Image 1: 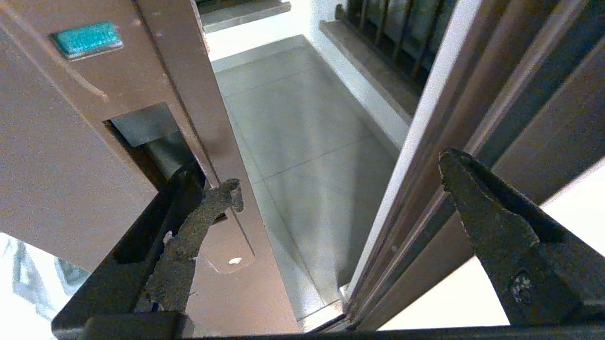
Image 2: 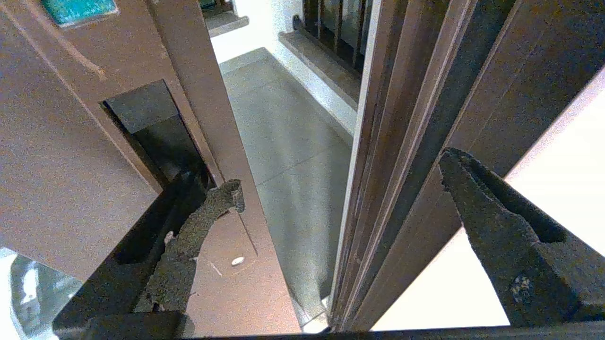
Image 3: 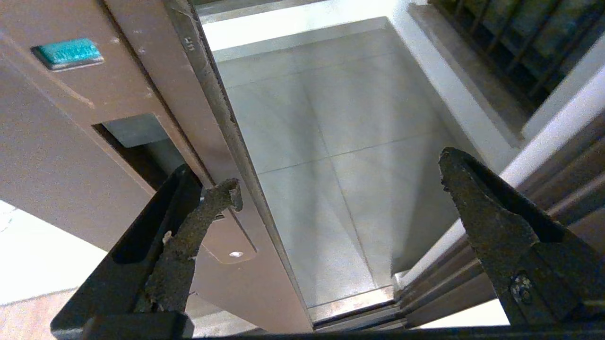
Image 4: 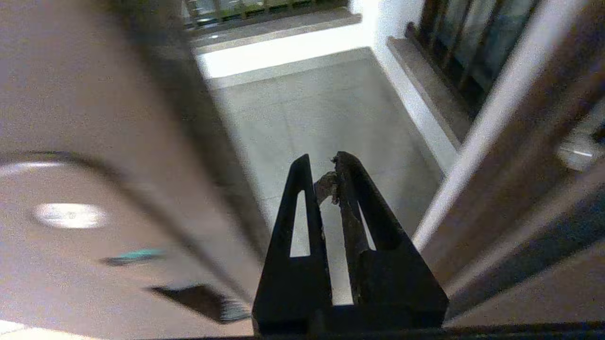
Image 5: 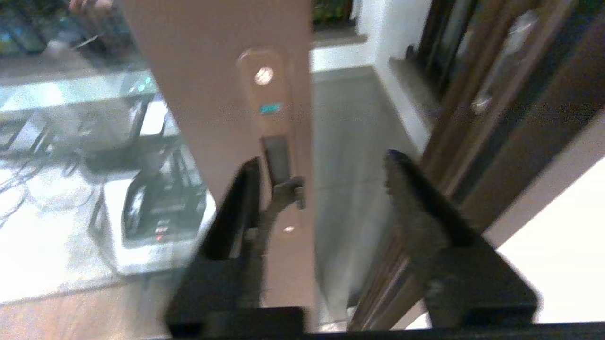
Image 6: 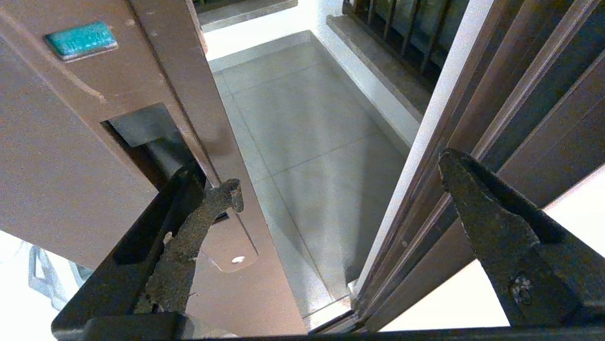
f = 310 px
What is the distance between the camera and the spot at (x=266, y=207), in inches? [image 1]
52.8

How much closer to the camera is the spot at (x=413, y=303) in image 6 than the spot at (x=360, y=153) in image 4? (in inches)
35.7

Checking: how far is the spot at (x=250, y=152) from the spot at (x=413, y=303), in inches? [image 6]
41.5

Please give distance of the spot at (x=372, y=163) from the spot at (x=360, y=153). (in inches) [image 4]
3.2

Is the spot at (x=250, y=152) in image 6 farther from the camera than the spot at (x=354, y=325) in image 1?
Yes

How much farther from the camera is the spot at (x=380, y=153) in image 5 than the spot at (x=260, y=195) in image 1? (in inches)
10.0

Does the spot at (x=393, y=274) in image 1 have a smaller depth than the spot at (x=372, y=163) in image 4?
Yes

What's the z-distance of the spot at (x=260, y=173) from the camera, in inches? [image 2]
56.4

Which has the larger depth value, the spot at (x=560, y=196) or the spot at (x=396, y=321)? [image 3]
spot at (x=396, y=321)

